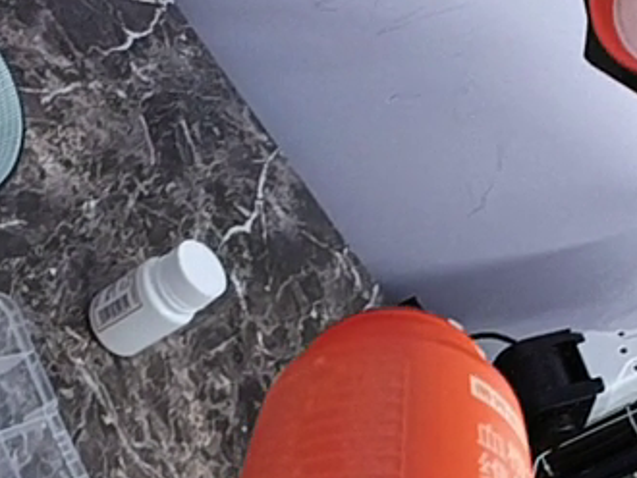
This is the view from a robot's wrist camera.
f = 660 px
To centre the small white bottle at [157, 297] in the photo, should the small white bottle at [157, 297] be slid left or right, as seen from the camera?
Right

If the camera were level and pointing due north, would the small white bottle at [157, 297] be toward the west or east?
West

